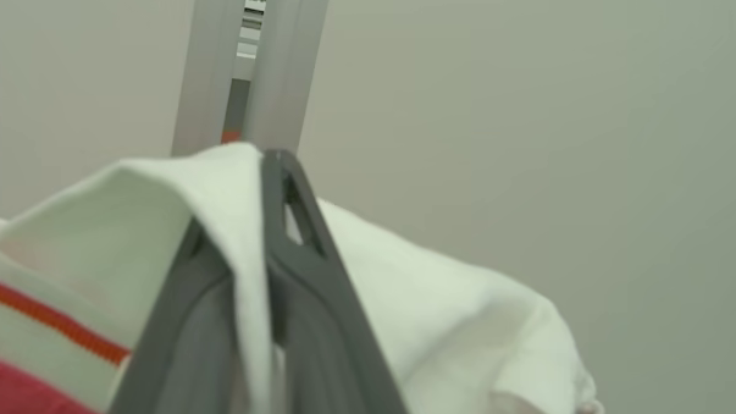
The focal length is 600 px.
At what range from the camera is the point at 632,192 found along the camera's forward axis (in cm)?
54.0

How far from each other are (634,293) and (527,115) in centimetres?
20.4

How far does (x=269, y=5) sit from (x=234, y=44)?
35 mm

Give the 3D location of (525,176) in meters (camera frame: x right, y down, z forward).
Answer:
(0.113, -0.024, 0.478)

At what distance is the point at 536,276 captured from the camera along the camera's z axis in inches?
20.09

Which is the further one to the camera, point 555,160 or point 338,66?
point 555,160

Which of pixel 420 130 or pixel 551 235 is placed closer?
pixel 420 130

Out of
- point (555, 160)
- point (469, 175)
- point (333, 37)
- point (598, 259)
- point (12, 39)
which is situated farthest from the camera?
point (598, 259)

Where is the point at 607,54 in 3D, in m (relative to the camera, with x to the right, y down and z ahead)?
(0.179, -0.118, 0.490)

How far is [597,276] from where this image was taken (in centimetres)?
54.3

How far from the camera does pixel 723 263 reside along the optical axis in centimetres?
62.3

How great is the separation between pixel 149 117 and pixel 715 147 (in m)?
0.488

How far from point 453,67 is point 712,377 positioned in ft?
1.454

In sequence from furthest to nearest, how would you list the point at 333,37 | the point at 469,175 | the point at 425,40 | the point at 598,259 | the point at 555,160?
the point at 598,259 > the point at 555,160 > the point at 469,175 > the point at 425,40 > the point at 333,37

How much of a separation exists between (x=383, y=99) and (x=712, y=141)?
0.328 meters

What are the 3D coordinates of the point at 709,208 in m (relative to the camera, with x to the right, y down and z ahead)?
(0.293, -0.002, 0.594)

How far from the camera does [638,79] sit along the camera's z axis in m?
0.513

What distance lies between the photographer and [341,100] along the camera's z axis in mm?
388

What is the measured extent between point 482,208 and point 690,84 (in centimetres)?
22.1

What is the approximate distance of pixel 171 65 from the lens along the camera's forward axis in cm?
32.4

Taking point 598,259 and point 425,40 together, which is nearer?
point 425,40

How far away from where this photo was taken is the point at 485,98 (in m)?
0.443

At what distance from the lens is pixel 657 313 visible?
1.951 feet
